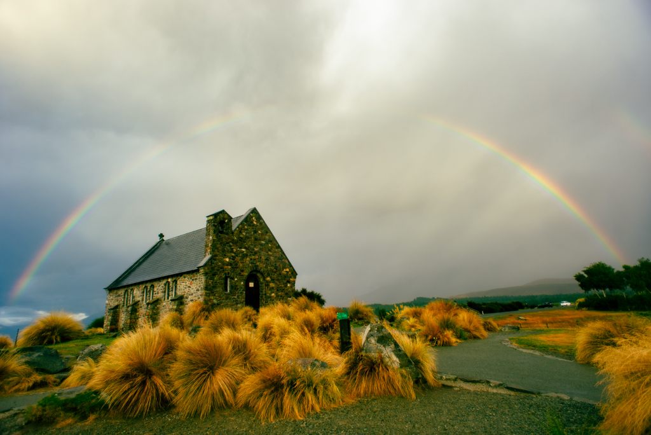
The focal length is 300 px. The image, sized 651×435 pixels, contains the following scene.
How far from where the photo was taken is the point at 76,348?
631 inches

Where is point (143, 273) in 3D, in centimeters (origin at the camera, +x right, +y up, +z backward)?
(-1776, -544, -2969)

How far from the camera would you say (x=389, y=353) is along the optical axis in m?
6.50

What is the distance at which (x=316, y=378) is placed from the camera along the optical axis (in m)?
5.92

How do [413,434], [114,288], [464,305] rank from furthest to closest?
[114,288] > [464,305] > [413,434]

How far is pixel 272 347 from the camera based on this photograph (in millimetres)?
9578

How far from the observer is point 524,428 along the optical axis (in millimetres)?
4027

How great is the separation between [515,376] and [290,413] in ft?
15.9

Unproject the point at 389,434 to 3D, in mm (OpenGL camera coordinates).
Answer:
(895, -3032, -4250)

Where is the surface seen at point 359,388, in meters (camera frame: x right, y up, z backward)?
(0.69, -3.45, -6.12)

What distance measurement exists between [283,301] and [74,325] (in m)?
14.3

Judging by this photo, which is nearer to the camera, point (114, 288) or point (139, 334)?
point (139, 334)

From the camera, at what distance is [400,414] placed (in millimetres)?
4934

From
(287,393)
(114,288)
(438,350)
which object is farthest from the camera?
(114,288)

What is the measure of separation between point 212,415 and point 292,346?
241cm

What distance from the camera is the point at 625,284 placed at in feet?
153

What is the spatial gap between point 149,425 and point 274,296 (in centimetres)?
2070

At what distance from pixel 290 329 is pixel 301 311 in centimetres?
444

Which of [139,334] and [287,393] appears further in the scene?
[139,334]

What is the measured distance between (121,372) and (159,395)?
2.92 ft

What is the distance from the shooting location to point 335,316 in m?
12.2

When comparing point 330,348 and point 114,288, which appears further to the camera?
point 114,288

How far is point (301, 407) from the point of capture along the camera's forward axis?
5434 millimetres
